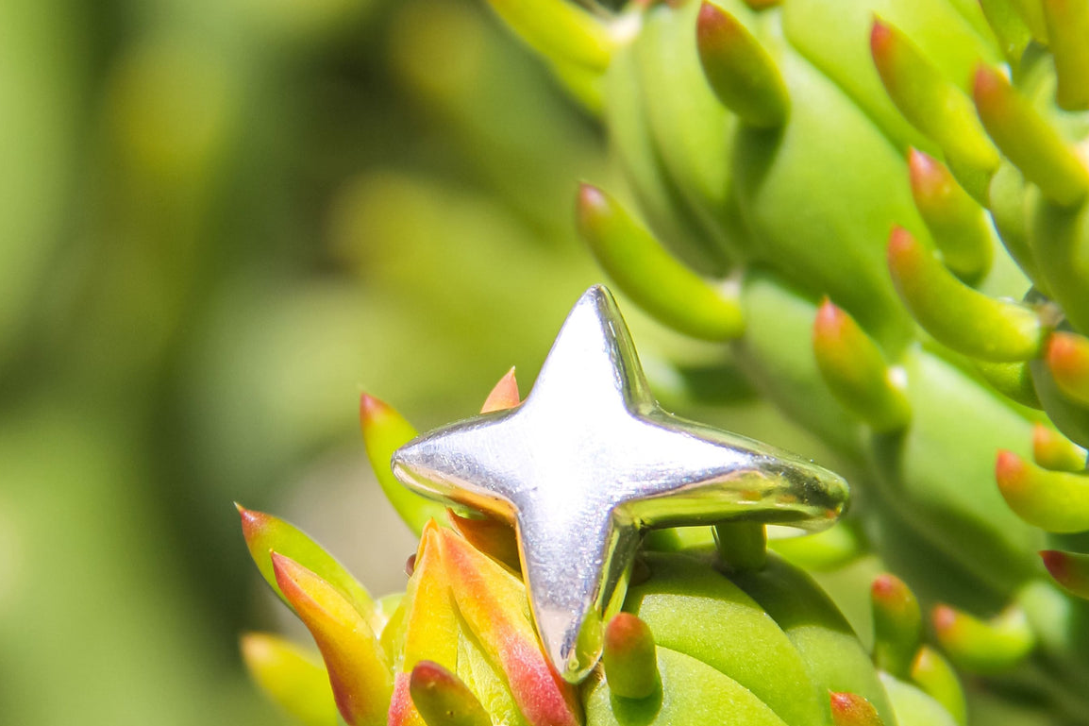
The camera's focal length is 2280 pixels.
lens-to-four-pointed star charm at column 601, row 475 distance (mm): 97
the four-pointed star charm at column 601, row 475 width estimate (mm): 19
